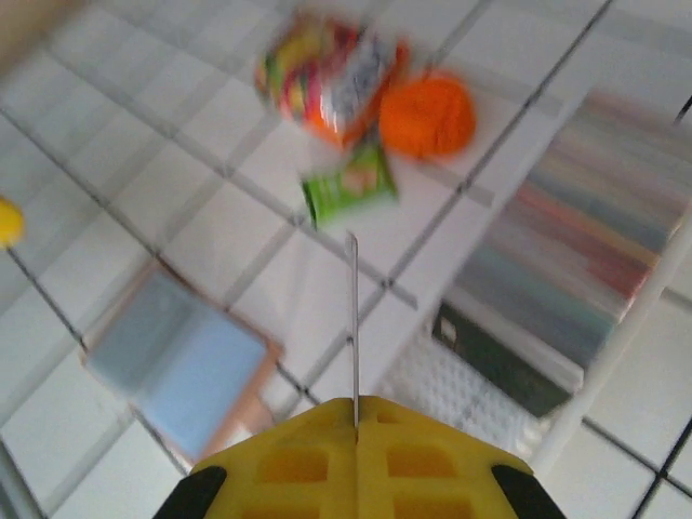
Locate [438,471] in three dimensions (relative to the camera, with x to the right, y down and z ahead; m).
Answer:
(0.015, 0.034, 0.070)

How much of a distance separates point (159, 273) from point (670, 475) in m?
0.387

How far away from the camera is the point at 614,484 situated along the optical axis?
0.798ft

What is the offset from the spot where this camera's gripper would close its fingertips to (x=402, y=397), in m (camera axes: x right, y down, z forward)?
(0.037, 0.056, 0.197)

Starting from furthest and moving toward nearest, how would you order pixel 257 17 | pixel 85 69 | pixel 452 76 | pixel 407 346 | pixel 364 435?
pixel 85 69 > pixel 257 17 > pixel 452 76 > pixel 407 346 > pixel 364 435

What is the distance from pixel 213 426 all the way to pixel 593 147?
1.048ft

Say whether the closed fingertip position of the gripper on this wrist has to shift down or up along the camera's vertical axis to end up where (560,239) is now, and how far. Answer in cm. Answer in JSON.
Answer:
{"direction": "up", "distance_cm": 4.9}

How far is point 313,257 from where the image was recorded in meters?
0.350

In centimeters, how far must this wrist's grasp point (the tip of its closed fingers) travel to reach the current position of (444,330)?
19.3

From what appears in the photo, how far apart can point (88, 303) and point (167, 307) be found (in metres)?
0.097

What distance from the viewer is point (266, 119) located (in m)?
0.424

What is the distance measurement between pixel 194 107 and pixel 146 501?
37.4 centimetres

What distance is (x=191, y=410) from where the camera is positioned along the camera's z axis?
319 millimetres

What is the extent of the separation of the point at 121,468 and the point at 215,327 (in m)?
0.127

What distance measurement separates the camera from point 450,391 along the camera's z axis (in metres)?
0.282

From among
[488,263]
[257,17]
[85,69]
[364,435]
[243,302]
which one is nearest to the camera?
[364,435]

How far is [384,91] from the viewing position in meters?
0.365

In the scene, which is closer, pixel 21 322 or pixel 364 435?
pixel 364 435

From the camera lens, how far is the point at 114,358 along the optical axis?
351mm

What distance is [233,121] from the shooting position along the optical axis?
0.434 m

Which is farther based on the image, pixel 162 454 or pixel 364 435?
pixel 162 454

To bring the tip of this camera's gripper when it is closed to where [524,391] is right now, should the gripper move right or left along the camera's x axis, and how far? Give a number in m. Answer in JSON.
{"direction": "right", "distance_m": 0.103}

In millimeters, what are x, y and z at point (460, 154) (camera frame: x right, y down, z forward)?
(92, -89, 344)

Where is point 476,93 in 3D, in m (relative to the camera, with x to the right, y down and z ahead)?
(0.114, -0.149, 0.371)

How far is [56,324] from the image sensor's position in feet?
1.287

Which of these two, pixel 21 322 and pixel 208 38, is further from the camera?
pixel 208 38

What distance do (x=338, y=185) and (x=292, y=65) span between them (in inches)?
4.77
